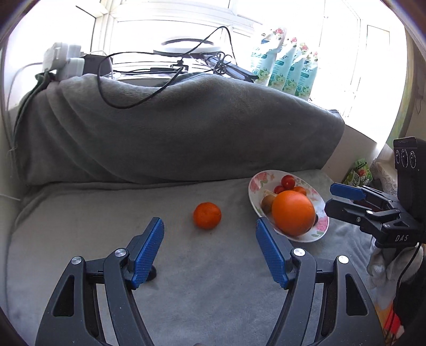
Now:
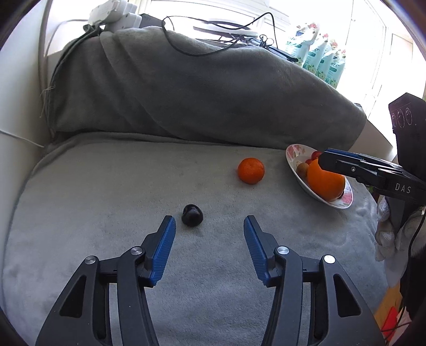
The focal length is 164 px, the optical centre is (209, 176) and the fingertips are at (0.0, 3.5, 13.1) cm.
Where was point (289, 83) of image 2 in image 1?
[245, 110]
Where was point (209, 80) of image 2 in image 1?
[151, 127]
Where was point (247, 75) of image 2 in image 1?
[192, 112]
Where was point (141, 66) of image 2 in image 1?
[85, 120]
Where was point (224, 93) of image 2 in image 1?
[170, 137]
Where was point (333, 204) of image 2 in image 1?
[303, 239]
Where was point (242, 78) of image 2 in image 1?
[187, 117]
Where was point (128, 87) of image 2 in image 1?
[79, 142]
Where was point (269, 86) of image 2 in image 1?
[220, 119]
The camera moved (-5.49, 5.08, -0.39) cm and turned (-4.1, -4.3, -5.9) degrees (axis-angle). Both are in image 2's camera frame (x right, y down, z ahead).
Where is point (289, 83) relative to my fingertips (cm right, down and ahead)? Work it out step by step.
In image 1: (245, 110)
Lens distortion: too large to triangulate
Depth ≈ 23.4 cm
Right of the camera ≈ 14.2 cm
Down from the camera ≈ -16.7 cm
Offset = (right, down, depth) - fingertips = (14.2, -16.7, 23.4) - (0.0, 3.5, 13.1) = (14.2, -20.2, 10.3) cm
Would closing now pinch that exact spot? no
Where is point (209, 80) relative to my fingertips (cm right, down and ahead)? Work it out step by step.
In image 1: (151, 127)
Lens distortion: too large to triangulate
Depth ≈ 20.8 cm
Right of the camera ≈ 0.0 cm
Down from the camera ≈ -14.0 cm
Offset = (right, down, depth) - fingertips = (0.0, -14.0, 20.8) - (0.0, 3.5, 13.1) = (0.0, -17.5, 7.7) cm
Would closing now pinch that exact spot? no
